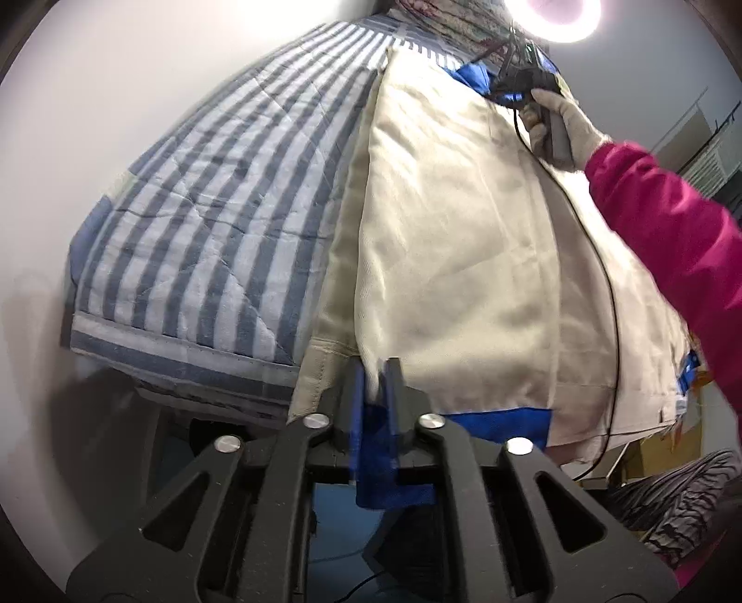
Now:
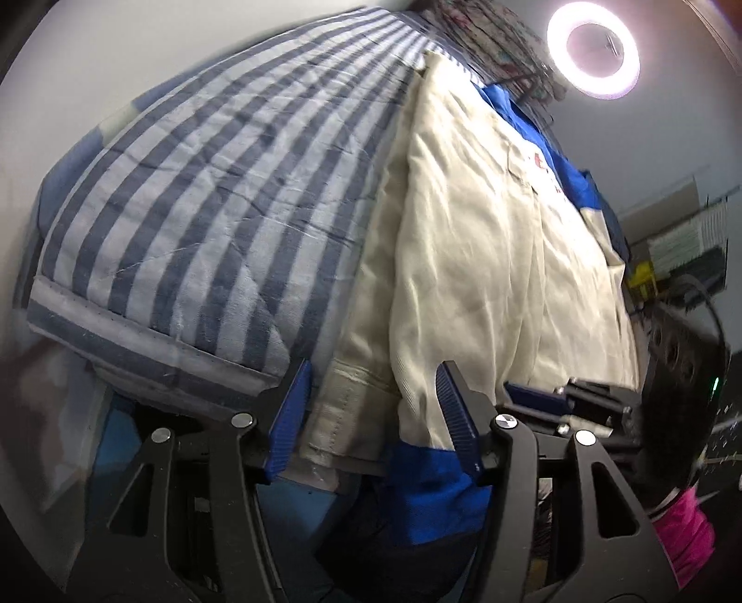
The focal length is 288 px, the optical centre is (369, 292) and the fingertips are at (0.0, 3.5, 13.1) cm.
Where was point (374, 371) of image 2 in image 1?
[346, 343]
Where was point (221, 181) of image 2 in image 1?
[207, 214]
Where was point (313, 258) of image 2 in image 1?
[288, 258]
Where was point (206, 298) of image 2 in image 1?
[203, 305]
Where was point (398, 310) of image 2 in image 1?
[360, 281]
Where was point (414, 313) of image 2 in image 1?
[377, 279]
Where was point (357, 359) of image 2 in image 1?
[330, 334]
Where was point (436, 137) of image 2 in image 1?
[396, 123]
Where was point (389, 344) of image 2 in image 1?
[354, 316]
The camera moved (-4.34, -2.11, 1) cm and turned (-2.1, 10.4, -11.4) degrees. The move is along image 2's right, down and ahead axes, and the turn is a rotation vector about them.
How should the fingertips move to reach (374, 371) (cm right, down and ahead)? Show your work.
Match in image 1: (346, 343)
Lens distortion: small
Corrected for the turn = (346, 343) rotated by (2.1, -10.4, 11.4) degrees = (284, 323)
Parallax in x = 284 - 374 = -90 px
Pixels from centre = 284 - 369 = -85 px
Depth = (focal length * move right - pixels from centre * move ahead) / parallax = (288 * (-4.34) - (-85) * 1) / (-90) = (-1249.92 - (-85)) / (-90) = -1164.92 / (-90) = 12.9 cm
Right of the camera = (x - centre x) * depth / focal length = (374 - 369) * 12.9 / 288 = 0.2 cm
Down from the camera = (y - centre y) * depth / focal length = (371 - 292) * 12.9 / 288 = 3.5 cm
Offset = (right, down, depth) - fingertips = (0.2, 3.5, 12.9) - (0.0, 3.5, 13.1) = (0.2, 0.0, -0.2) cm
Between the fingers? yes
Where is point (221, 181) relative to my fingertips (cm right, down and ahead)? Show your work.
Match in image 1: (207, 214)
Lens distortion: too large to triangulate
Depth by eye ~ 12.9 cm
Right of the camera ~ -7.8 cm
Down from the camera ~ -5.9 cm
Offset = (right, down, depth) - fingertips = (-7.8, -5.9, 12.9) - (0.0, 3.5, 13.1) = (-7.8, -9.4, -0.2) cm
Between the fingers? no
